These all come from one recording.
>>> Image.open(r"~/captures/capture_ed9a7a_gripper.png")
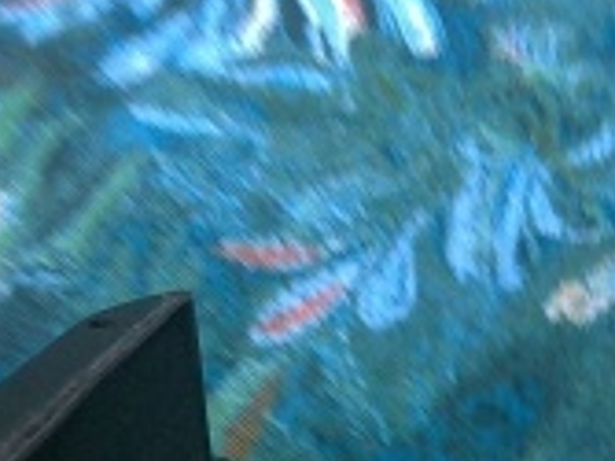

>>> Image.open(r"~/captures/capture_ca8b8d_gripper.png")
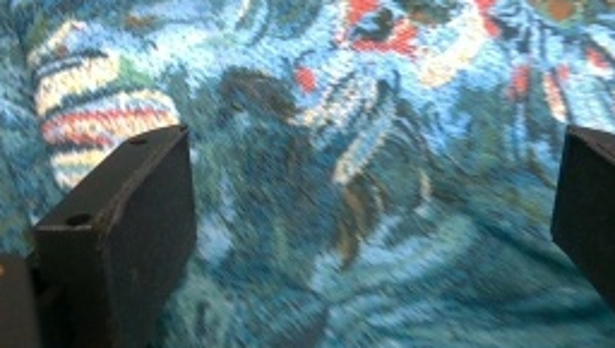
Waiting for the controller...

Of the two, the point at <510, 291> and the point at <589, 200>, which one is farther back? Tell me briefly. The more distant is the point at <510, 291>.
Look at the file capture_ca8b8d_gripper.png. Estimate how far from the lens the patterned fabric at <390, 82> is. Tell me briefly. Roughly 5.1 in from the viewpoint.
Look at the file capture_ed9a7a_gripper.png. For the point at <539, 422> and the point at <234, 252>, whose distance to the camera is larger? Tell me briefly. Looks like the point at <234, 252>.
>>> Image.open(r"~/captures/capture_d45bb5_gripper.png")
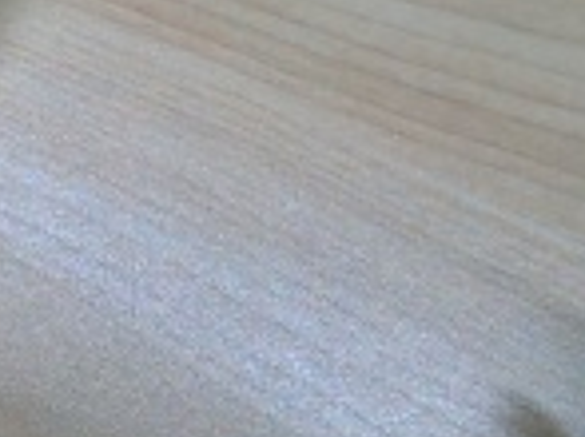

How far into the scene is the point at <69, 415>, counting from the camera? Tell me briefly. 3.7 in.
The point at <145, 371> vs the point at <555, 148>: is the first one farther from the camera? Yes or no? no
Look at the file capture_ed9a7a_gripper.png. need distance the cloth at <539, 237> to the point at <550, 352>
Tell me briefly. approx 0.8 in
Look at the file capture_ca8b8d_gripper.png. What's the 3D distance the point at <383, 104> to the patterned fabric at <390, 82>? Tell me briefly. It's about 0.3 in.
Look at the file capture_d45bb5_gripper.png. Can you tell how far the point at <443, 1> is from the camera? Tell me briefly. Looks like 5.4 in.
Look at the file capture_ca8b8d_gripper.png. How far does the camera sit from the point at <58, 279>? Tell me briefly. It's about 2.6 in away.
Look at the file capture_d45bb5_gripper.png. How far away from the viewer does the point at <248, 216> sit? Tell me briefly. Maybe 4.5 in.
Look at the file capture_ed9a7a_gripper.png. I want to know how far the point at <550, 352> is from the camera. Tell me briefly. Estimated at 4.4 in.
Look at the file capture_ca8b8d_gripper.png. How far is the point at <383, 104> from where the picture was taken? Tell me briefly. 4.9 in from the camera.
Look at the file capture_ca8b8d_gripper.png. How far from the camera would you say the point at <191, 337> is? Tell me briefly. Roughly 3.6 in from the viewpoint.
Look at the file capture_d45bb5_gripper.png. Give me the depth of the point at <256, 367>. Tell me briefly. 4.0 in or so.
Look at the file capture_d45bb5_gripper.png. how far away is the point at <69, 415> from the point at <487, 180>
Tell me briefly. About 2.5 in.
